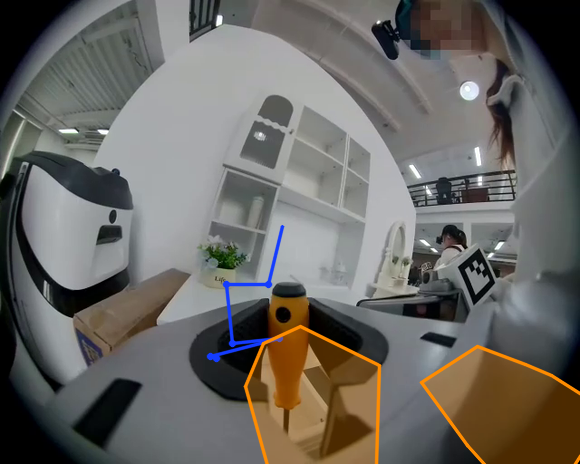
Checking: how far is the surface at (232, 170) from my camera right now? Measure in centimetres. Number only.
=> 57
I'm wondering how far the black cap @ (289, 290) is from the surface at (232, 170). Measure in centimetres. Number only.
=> 63
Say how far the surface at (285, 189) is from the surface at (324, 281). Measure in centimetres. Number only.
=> 70
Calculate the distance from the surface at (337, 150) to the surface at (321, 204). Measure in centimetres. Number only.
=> 52
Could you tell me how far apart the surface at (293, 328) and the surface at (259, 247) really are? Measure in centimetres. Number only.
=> 60
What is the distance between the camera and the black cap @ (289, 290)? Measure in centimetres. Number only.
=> 9
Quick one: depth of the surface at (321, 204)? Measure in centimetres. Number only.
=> 80
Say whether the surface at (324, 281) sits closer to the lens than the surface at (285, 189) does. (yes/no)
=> no
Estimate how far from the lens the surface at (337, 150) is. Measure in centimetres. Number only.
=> 93
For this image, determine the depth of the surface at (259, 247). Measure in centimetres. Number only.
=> 67
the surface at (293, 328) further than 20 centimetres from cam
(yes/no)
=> no
